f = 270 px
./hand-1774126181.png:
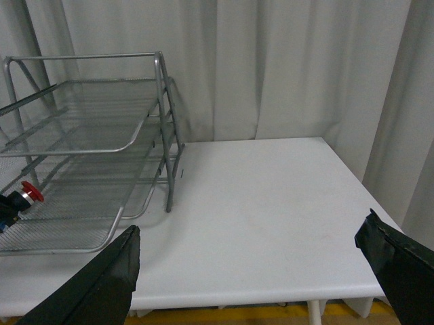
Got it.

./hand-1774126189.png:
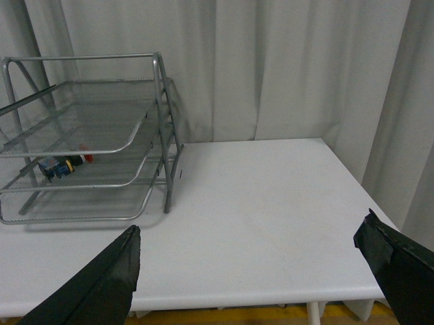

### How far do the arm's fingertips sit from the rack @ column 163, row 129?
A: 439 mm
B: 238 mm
A

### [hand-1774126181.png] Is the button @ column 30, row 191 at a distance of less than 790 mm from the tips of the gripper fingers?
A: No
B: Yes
B

